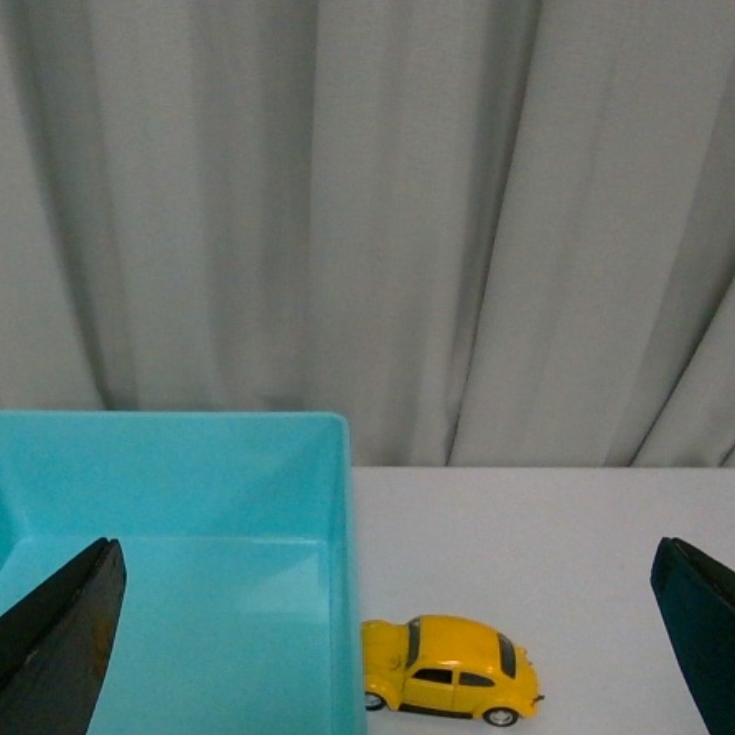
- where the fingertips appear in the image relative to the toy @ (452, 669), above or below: above
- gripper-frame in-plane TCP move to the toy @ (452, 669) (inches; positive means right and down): [+2.4, +8.6]
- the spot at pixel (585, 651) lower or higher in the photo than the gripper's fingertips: lower
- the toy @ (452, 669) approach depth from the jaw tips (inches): 5.8
